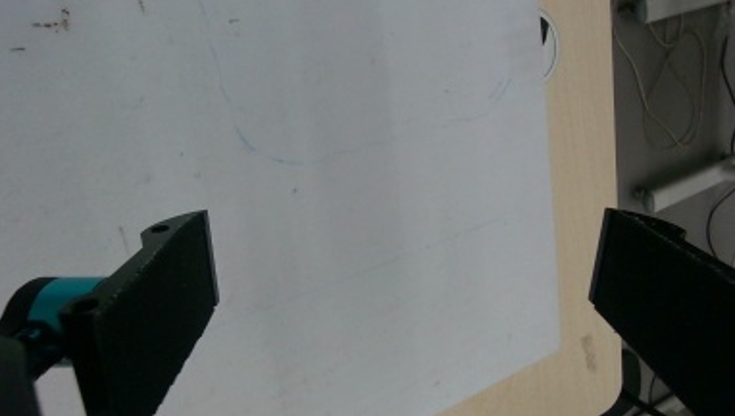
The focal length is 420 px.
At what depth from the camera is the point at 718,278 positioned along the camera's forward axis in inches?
2.77

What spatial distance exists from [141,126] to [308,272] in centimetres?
11.3

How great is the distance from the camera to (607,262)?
98 millimetres

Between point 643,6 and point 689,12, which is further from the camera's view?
point 689,12

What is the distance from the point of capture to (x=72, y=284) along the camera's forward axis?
71mm

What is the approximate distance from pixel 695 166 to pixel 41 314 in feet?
6.26

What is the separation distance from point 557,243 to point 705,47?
5.144 feet

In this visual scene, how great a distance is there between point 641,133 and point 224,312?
1523mm

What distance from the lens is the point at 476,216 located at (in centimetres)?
27.9

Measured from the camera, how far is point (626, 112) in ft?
4.32

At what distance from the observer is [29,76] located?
0.17 m

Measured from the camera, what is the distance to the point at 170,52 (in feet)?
0.62

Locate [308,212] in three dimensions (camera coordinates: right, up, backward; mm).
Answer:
(-32, -3, -230)

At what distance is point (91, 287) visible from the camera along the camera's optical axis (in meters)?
0.07

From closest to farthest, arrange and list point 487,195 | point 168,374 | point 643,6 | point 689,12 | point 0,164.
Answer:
point 168,374 < point 0,164 < point 487,195 < point 643,6 < point 689,12

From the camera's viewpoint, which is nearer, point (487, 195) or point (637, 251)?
point (637, 251)

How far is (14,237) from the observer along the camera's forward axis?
17.7 cm

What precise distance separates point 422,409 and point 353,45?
24.0 cm

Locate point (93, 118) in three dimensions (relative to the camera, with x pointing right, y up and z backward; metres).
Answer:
(-0.122, 0.040, -0.181)

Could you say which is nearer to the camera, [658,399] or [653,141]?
[653,141]

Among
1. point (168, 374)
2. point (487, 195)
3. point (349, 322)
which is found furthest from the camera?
point (487, 195)

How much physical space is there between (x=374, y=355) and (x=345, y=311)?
3.9 centimetres

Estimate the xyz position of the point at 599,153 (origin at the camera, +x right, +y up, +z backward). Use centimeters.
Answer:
(19.0, 4.5, -34.6)
